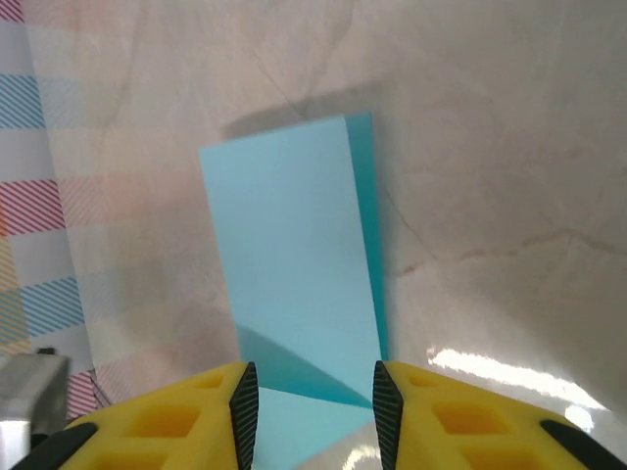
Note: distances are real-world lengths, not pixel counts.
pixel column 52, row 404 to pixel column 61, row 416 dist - 2 centimetres
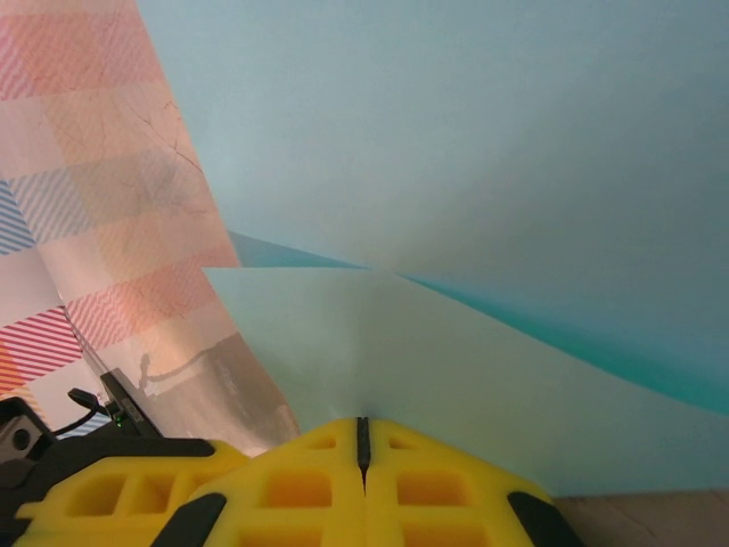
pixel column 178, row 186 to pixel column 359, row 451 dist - 9 centimetres
